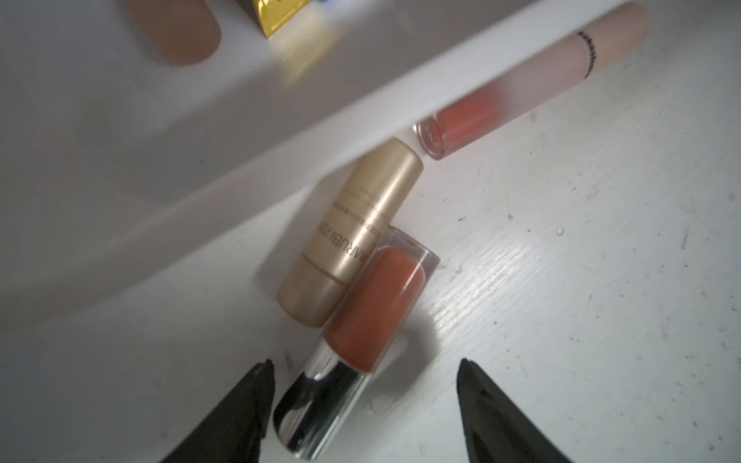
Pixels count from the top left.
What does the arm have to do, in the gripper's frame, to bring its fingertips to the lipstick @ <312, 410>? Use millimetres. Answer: left: 18, down: 2, back: 11
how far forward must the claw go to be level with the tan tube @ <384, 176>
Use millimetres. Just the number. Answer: 23
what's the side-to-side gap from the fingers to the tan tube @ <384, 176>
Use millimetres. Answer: right: 6
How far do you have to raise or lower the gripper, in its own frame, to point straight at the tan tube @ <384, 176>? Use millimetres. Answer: up: 63
